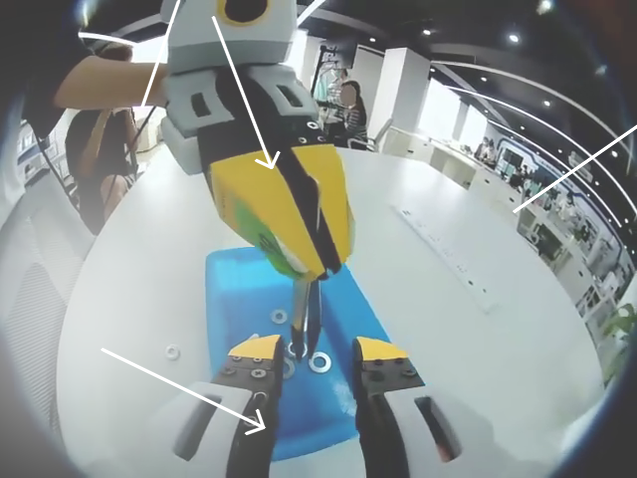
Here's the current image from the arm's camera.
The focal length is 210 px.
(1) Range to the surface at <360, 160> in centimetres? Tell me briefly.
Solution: Approximately 67.5cm.
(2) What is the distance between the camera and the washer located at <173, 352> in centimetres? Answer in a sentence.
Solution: The washer located at <173, 352> sits about 13.8cm away.
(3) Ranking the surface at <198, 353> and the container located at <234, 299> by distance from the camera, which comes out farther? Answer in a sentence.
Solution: I think the container located at <234, 299>.
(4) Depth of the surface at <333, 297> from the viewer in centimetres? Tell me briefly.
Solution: 20.4cm or so.
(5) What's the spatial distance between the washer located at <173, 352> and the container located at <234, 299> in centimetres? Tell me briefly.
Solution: 8.4cm
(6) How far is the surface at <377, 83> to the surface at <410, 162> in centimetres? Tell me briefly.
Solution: Approximately 385.7cm.
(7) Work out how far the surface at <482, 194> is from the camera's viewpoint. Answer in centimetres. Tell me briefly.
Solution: Roughly 180.2cm from the viewpoint.
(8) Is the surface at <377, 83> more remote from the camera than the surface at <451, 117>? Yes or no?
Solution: No
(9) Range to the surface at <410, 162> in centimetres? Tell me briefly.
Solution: Depth: 86.1cm.
